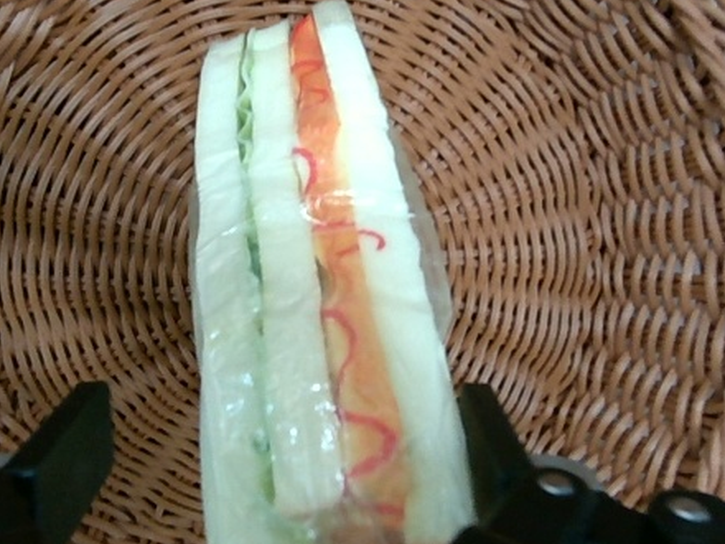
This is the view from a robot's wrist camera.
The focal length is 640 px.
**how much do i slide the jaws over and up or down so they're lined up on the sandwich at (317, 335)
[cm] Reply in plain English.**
Correction is 0.8cm to the right and 3.0cm up.

